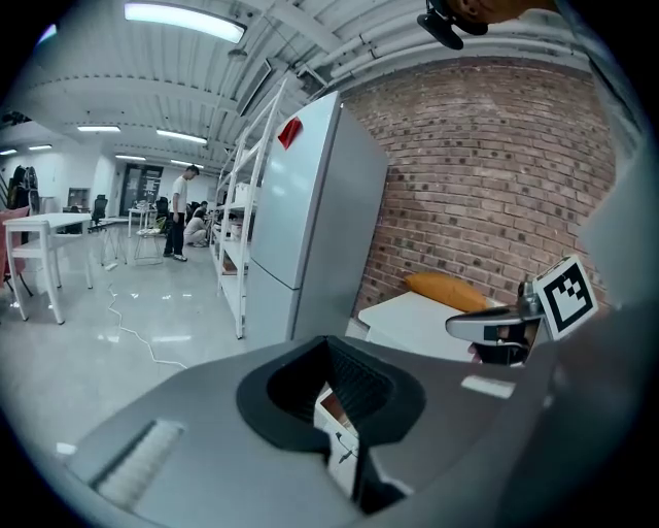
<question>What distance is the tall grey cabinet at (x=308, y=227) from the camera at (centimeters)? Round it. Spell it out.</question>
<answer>Fifty-five centimetres</answer>
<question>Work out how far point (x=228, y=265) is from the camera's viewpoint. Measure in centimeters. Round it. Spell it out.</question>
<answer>One hundred eighty-five centimetres</answer>
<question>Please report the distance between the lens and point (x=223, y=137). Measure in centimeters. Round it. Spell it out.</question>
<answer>Two hundred eighty-four centimetres</answer>
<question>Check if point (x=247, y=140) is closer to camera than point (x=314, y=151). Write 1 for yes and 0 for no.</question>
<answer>0</answer>
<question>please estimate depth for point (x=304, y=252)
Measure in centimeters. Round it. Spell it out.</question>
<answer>Fifty-seven centimetres</answer>
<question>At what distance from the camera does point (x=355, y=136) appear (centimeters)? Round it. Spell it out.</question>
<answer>Fifty-nine centimetres</answer>
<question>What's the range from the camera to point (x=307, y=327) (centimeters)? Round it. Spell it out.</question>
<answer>Seventy-three centimetres</answer>
